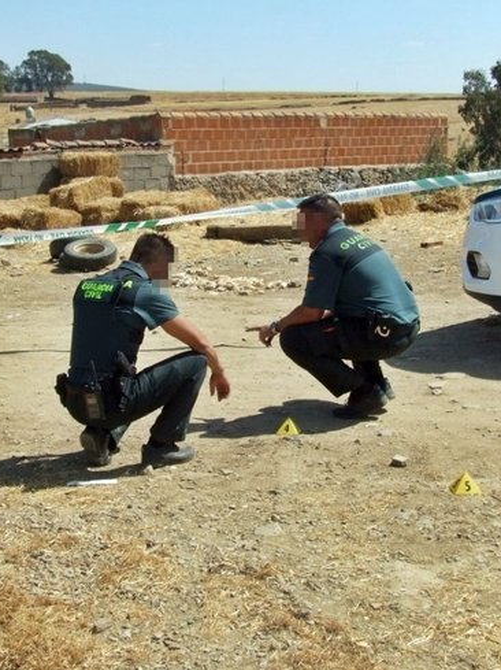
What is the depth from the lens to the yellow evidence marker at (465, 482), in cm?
530.7
